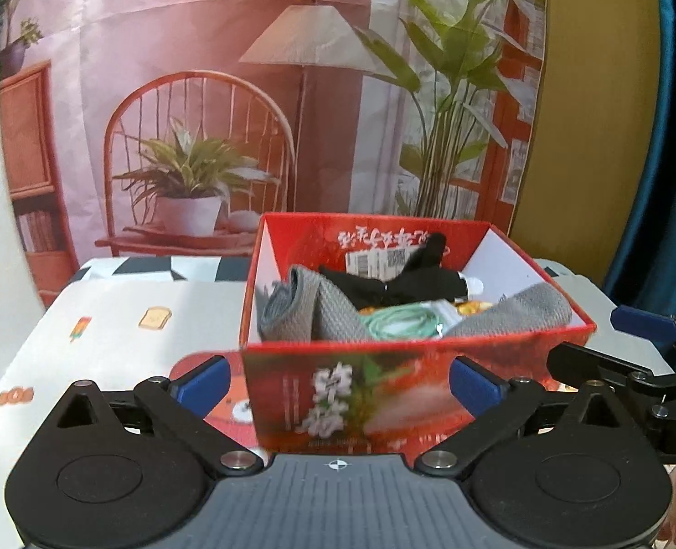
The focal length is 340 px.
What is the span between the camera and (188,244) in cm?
66.1

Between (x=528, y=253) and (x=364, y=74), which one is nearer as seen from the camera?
(x=364, y=74)

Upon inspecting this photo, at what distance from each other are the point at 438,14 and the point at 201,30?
0.42 meters

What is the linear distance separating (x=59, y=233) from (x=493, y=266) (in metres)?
0.86

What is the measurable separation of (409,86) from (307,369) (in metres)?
0.55

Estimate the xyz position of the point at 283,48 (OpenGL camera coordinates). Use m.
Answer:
(-0.094, 0.389, -0.486)

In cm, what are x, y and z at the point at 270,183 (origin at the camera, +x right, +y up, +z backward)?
(-12.7, 17.2, -61.9)

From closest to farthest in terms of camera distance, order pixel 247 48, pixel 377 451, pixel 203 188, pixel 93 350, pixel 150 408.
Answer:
pixel 150 408 → pixel 377 451 → pixel 93 350 → pixel 247 48 → pixel 203 188

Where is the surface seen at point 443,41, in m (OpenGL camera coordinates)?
(0.194, 0.430, -0.497)

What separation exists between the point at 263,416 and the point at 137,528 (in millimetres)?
213

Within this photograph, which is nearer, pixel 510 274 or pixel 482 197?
pixel 510 274

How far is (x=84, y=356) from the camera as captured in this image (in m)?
0.31

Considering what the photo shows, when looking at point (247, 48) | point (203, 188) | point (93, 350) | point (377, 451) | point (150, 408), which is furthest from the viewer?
point (203, 188)

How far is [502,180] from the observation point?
65.7cm

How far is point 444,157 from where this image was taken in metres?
0.62

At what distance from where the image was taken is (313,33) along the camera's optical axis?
18.77 inches

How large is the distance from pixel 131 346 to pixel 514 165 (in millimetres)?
763

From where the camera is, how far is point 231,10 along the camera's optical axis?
1.414 feet

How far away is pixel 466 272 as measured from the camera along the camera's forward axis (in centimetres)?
44.4

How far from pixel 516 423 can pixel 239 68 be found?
2.029 feet

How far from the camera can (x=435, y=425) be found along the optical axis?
26.8 cm

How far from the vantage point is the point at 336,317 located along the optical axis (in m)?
0.25

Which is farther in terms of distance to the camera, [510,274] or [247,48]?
[247,48]
